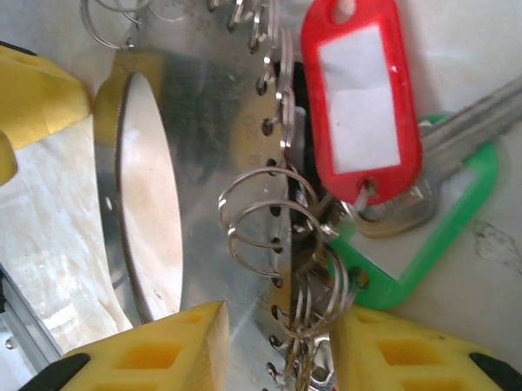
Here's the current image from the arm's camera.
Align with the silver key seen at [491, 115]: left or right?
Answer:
right
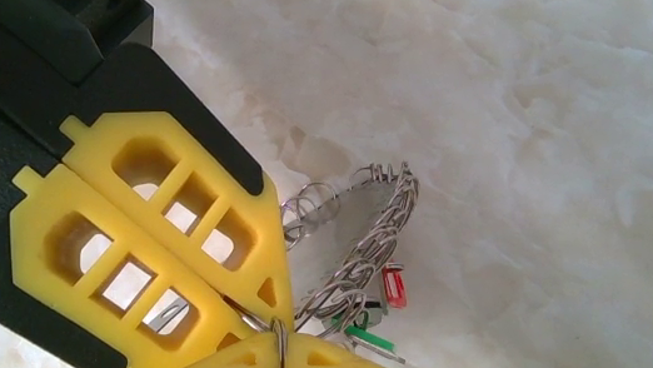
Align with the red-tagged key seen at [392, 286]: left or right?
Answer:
right
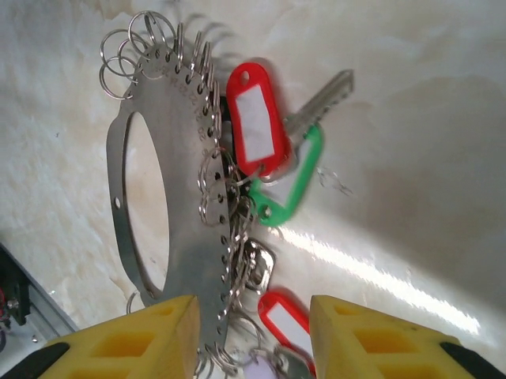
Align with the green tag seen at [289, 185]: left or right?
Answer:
right
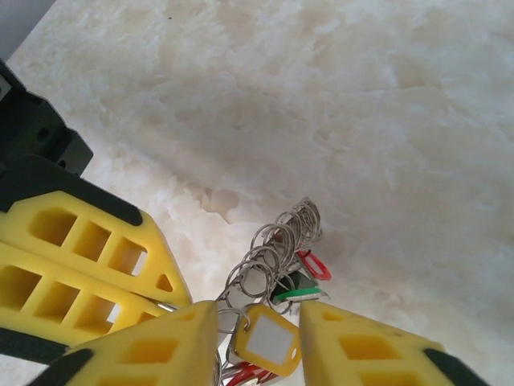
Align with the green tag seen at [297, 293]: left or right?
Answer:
right
